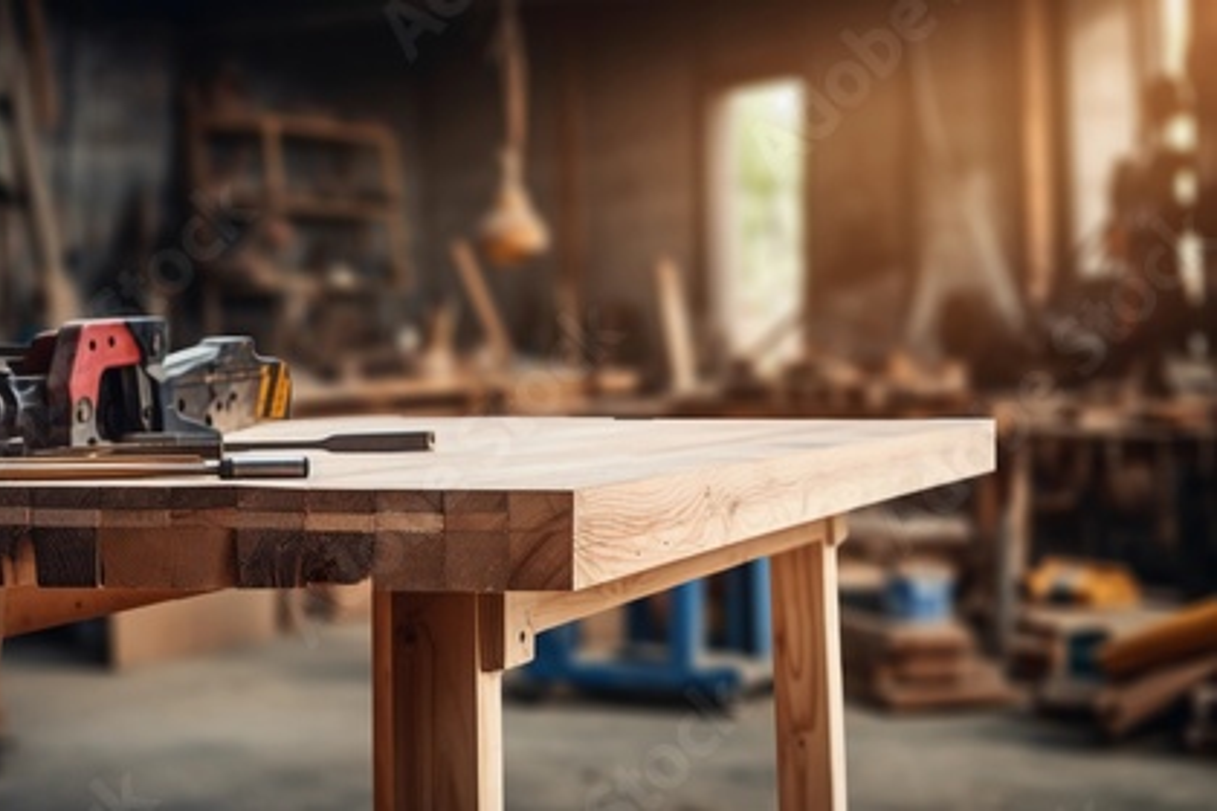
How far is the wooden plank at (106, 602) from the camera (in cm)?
224.4
